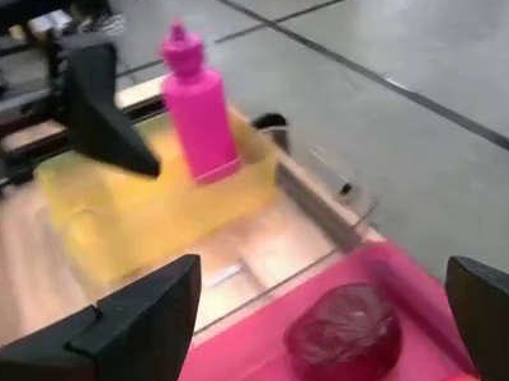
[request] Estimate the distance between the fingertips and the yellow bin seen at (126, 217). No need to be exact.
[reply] Around 359 millimeters
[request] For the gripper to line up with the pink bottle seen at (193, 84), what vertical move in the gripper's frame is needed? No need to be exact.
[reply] 15 millimeters up
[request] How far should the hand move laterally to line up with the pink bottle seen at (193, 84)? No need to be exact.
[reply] 117 millimeters to the left
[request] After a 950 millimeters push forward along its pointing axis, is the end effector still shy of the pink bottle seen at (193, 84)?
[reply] Nope
